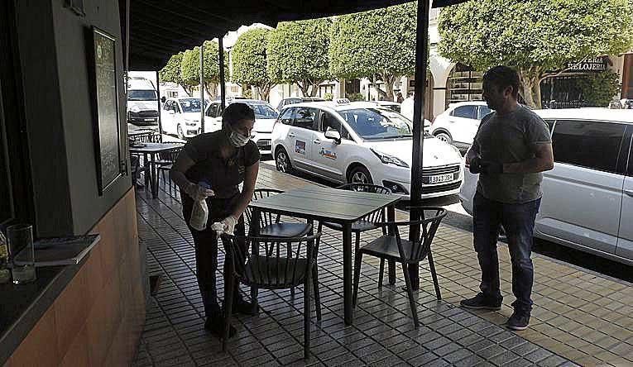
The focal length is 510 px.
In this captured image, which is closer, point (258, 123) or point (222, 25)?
point (222, 25)

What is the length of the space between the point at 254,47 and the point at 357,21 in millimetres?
9070

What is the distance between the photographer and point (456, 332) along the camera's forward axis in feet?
12.2

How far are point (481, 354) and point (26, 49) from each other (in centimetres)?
312

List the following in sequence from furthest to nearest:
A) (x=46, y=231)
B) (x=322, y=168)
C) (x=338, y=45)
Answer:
(x=338, y=45) → (x=322, y=168) → (x=46, y=231)

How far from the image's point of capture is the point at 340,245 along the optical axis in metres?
5.82

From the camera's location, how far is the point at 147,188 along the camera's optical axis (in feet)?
29.8

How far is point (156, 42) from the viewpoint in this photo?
8195 mm

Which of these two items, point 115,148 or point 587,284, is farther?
point 587,284

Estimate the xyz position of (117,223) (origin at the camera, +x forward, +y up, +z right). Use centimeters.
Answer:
(303, -24, -117)

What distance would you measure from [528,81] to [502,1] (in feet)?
10.1

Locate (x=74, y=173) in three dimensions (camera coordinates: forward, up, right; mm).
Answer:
(2219, 45, -1049)

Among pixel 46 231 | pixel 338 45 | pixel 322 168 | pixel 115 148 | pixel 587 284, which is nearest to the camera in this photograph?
pixel 46 231

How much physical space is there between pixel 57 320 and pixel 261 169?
382 inches

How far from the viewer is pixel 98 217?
259cm

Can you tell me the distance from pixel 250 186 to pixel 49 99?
1.76 metres

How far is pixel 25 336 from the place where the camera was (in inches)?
61.5

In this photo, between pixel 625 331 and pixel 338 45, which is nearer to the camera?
pixel 625 331

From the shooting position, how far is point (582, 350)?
3.47 metres

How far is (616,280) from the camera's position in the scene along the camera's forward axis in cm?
474

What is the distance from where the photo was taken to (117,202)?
3.05 meters

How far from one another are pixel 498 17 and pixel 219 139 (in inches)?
578

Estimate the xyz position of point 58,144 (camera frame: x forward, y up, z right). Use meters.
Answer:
(2.11, 0.16, -1.06)
